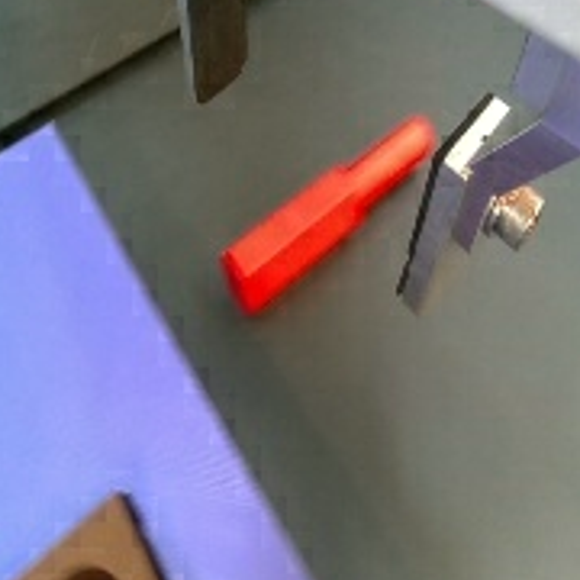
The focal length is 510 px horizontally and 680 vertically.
So how much further back is the point at (455,475) than the point at (233,555), then? (Unit: inches)
2.5 inches
Are the camera and the point at (323,285) separated by more than 5 inches?
yes
the depth at the point at (330,298)? (Unit: inches)
7.9 inches
How far into the scene is the point at (82,488), counting from the camera? (Unit: inches)
4.4 inches
does the camera sit more than 10 inches from the point at (162,488)
no
Please report the distance between the lens and the point at (536,542). (Unit: inches)
6.4 inches
what is distance between the point at (536,542) and the point at (323,285)
(Unit: inches)
3.9 inches
